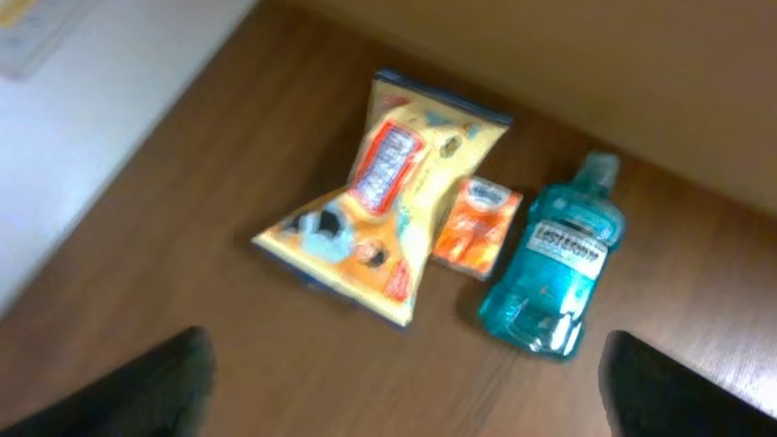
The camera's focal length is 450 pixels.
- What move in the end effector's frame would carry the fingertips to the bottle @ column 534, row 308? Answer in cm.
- right 10 cm, down 16 cm and forward 20 cm
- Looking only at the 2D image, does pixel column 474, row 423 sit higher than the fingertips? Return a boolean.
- false
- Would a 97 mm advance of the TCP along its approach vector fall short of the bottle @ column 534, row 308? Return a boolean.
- true
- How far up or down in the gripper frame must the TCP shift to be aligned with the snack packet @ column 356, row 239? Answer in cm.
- down 10 cm
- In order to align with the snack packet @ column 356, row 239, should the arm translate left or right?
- left
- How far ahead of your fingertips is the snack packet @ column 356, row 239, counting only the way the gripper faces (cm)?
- 21 cm
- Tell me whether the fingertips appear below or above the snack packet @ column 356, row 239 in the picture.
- below
